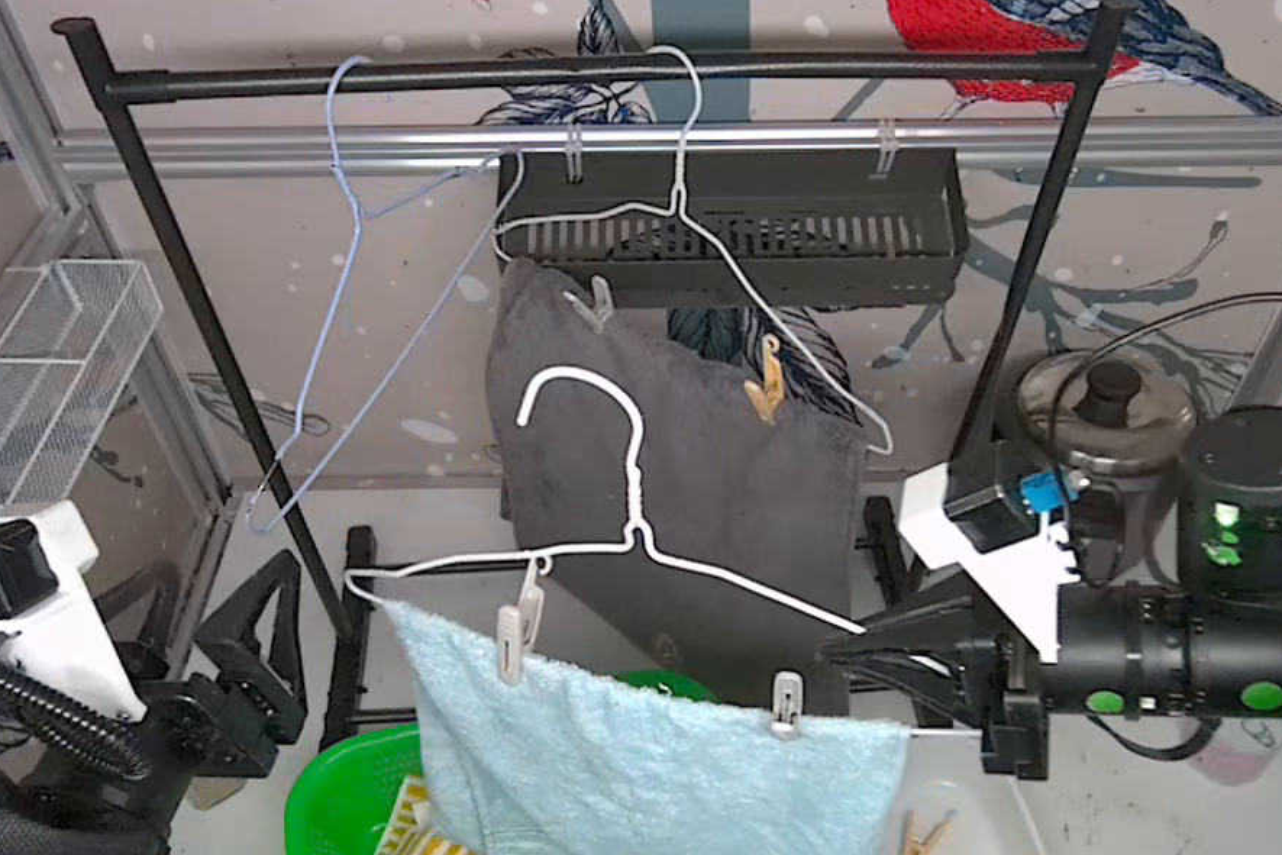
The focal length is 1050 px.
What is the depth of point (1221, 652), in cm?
42.3
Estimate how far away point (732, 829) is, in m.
0.66
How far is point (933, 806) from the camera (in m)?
0.96
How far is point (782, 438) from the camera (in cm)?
75.8
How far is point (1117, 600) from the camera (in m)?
0.45
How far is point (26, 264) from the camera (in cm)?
91.4
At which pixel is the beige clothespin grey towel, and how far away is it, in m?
(601, 310), 0.817 m
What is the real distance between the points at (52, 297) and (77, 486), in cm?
22.2
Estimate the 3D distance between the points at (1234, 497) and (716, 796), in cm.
34.2
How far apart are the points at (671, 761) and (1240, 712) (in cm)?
29.2
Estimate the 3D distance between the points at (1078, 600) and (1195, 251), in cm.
78.3
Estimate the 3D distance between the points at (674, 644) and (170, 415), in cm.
63.0
